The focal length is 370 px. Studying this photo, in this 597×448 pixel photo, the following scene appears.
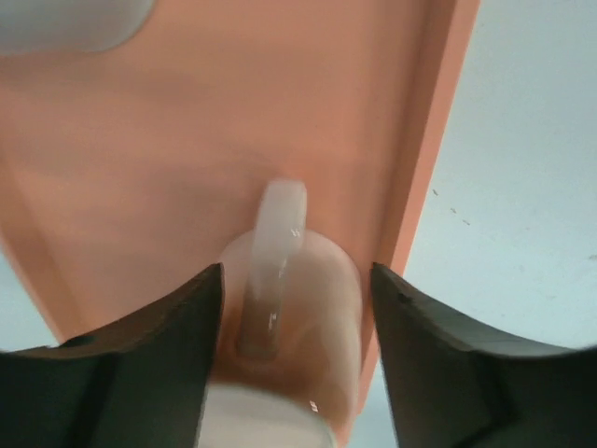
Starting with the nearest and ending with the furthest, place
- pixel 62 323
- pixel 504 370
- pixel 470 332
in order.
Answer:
pixel 504 370, pixel 470 332, pixel 62 323

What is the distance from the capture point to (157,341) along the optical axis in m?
0.080

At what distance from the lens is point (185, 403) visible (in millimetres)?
99

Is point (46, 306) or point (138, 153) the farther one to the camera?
point (46, 306)

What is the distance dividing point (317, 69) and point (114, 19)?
84mm

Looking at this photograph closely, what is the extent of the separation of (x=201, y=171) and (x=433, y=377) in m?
0.142

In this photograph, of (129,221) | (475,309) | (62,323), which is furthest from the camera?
(62,323)

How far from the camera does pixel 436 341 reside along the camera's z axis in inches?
2.98

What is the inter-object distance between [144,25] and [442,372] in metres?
0.161

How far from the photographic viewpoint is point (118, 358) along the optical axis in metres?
0.064

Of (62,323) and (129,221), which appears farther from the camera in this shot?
(62,323)

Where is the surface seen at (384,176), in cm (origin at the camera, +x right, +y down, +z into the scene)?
(4.0, -2.2, 16.6)

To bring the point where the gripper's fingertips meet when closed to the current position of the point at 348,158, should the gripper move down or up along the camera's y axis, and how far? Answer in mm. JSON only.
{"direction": "up", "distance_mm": 48}

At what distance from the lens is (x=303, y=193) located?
17.7cm

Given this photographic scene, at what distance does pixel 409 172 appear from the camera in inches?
5.91

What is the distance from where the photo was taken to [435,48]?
0.405 feet

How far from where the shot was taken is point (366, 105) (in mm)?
151

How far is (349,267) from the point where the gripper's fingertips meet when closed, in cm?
4.9

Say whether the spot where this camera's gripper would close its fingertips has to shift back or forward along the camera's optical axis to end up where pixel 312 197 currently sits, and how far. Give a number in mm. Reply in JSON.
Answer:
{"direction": "forward", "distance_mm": 31}

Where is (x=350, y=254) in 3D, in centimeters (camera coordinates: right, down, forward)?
(2.8, 1.6, 19.7)

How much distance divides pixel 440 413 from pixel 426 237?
139mm

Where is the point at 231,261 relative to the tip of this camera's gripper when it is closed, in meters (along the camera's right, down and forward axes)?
(-0.032, 0.001, 0.035)

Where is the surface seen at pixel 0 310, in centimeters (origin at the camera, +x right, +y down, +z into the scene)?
(-26.2, 7.5, 31.3)

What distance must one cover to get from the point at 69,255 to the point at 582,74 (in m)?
0.294

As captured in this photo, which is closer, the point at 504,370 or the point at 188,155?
the point at 504,370

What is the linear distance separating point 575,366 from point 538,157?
0.156m

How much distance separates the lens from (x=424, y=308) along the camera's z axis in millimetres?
94
